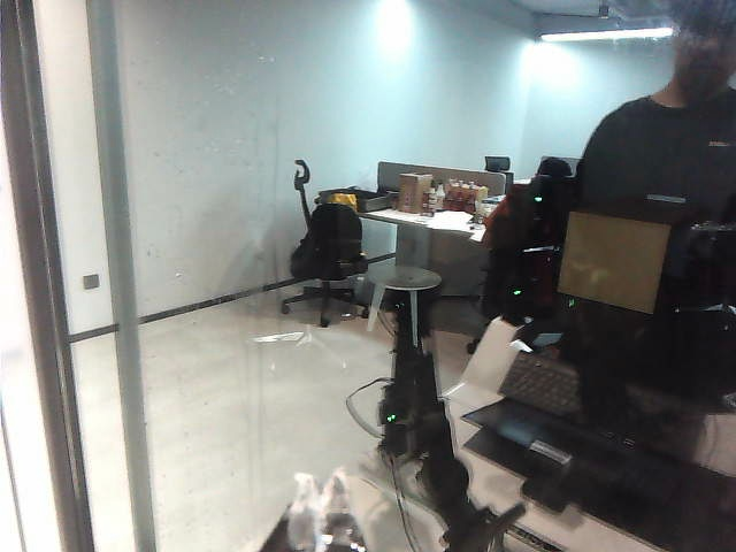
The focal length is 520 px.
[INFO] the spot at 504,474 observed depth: 1.070 metres
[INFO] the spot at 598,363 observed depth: 1.329 metres
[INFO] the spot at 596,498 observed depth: 1.008 metres
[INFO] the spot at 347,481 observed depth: 1.030 metres
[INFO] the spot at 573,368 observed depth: 1.336 metres
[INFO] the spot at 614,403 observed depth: 1.223 metres
